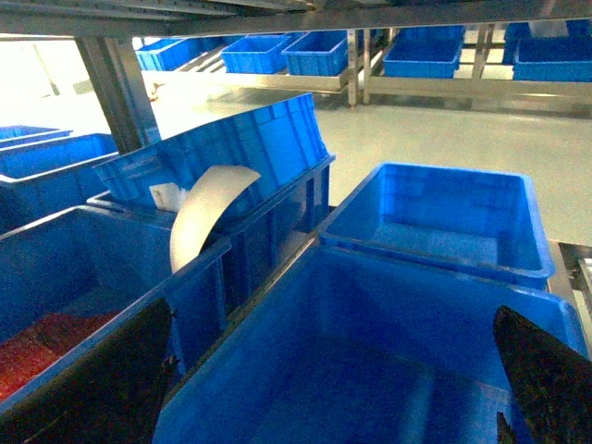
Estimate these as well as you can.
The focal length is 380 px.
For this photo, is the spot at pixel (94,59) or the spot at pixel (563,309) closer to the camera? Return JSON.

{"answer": "spot at pixel (563,309)"}

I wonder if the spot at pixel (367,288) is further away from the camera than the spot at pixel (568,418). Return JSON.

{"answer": true}

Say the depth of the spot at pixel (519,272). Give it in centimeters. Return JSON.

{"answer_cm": 45.9}

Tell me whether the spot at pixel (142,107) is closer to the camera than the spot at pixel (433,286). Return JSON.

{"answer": false}

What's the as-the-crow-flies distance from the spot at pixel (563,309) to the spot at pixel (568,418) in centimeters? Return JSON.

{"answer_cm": 41.2}

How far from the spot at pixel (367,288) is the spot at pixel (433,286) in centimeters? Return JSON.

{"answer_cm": 9.2}

